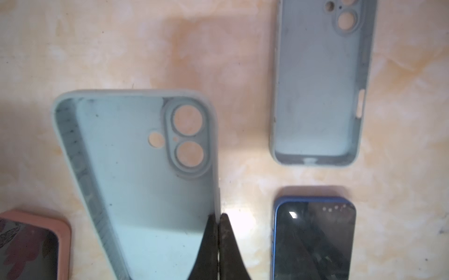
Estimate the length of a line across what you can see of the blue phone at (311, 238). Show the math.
True size ≈ 7.2 cm
Edges: (273, 238), (353, 239)
Size in pixels = √((353 − 273)² + (239 − 238)²) = 80 px
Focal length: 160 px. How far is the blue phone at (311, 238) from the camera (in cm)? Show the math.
Distance = focal length × true size ÷ size in pixels = 160 × 7.2 ÷ 80 = 14.4 cm
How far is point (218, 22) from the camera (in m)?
0.14
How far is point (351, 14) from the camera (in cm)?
12.9
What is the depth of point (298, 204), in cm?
14.1
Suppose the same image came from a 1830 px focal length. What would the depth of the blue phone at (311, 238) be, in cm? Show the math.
Distance = focal length × true size ÷ size in pixels = 1830 × 7.2 ÷ 80 = 164.7 cm
